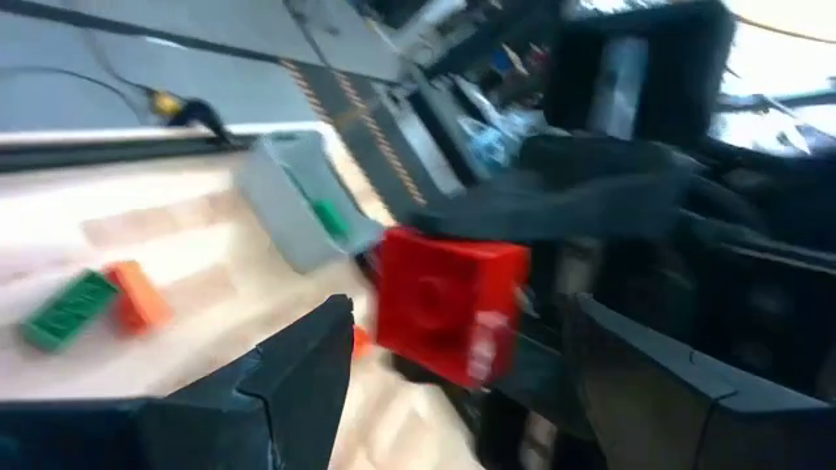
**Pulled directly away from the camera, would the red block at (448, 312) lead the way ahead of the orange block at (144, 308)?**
No.

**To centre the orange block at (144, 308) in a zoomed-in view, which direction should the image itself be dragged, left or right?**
Right.

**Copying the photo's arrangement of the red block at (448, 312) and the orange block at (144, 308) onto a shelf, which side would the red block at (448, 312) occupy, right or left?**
Right.

